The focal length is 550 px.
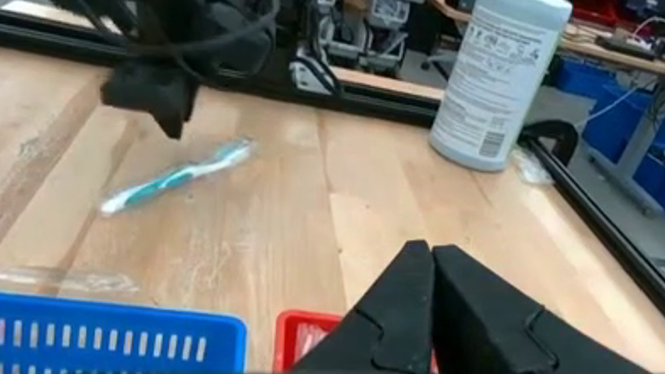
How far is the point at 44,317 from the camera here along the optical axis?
269 mm

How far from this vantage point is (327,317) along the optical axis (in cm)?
30.0

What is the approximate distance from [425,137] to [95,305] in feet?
1.677

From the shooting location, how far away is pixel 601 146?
3.187 meters

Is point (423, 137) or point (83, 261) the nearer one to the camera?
point (83, 261)

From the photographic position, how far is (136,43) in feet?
1.408

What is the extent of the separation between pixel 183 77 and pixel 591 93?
350.0cm

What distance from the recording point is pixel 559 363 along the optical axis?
2.27 inches

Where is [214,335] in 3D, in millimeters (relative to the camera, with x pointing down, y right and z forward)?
(74, -58, 280)

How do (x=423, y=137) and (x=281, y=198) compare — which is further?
(x=423, y=137)

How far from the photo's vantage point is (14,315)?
26.7cm

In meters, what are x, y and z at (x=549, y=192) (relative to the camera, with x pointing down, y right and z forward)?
(0.006, 0.266, 0.652)

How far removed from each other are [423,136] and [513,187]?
0.446ft

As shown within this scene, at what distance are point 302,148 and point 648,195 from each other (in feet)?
9.389

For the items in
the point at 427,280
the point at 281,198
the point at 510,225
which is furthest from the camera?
the point at 510,225

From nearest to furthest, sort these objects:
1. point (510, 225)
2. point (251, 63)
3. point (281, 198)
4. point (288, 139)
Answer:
point (251, 63), point (281, 198), point (510, 225), point (288, 139)

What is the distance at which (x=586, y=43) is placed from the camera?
2406 mm

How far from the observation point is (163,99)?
0.408 meters

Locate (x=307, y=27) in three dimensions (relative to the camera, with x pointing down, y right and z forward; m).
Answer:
(-0.195, -0.030, 0.667)

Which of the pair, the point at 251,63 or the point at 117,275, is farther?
the point at 251,63

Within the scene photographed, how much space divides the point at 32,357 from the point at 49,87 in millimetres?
391

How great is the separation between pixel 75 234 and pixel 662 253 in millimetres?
2665

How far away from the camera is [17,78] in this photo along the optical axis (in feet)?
1.912
